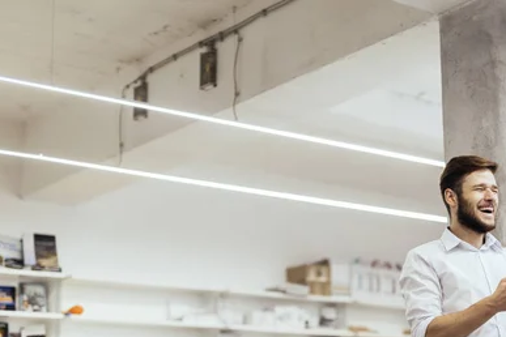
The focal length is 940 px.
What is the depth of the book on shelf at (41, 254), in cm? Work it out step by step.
Opposite edges: (41, 233), (41, 270)
True span ~ 29.0 cm
Span in the image = 270 - 233 = 37 px
Depth = focal length * true span / span in the image = 940 * 29.0 / 37 = 736.8 cm
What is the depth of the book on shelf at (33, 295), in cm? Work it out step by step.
Opposite edges: (33, 282), (33, 311)
True span ~ 22.6 cm
Span in the image = 311 - 282 = 29 px
Depth = focal length * true span / span in the image = 940 * 22.6 / 29 = 732.6 cm
